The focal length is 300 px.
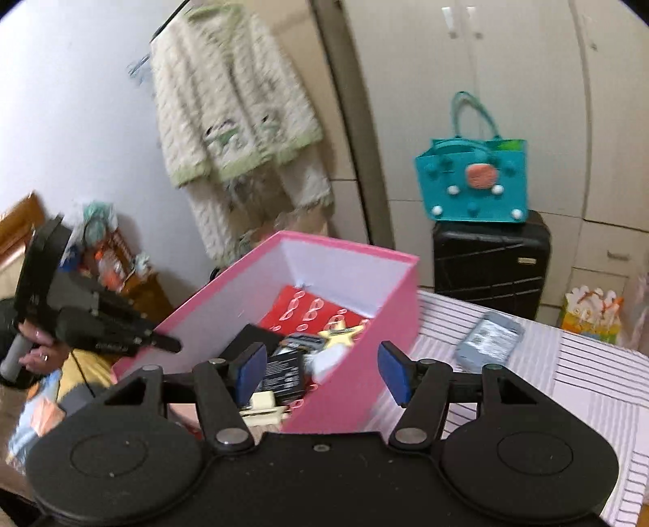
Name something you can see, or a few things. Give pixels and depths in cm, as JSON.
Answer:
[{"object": "black suitcase", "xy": [491, 268], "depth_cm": 74.3}, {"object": "striped cloth", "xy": [568, 385], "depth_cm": 23.2}, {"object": "teal bag", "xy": [475, 183], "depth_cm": 65.6}]

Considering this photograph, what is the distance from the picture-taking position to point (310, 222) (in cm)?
121.1

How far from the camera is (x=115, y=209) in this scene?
1162 mm

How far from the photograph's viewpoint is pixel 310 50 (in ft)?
2.938

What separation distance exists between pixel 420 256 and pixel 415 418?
3.680 ft

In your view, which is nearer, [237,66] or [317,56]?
[237,66]

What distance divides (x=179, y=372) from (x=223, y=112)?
82.7 cm

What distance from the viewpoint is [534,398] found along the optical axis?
2.49 inches

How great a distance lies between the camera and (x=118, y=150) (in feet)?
3.538

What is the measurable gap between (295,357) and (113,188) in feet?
4.370

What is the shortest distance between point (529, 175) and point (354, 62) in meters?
0.669

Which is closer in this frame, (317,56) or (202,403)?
(202,403)

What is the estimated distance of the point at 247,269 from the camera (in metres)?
0.389

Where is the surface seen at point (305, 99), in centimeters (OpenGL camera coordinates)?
(-5.5, 66.0, -95.9)

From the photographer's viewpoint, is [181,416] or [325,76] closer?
[181,416]

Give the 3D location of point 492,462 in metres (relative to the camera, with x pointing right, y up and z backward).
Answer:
(0.033, -0.035, -0.044)

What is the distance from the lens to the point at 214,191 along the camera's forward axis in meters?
0.965

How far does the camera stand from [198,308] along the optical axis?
0.343 meters
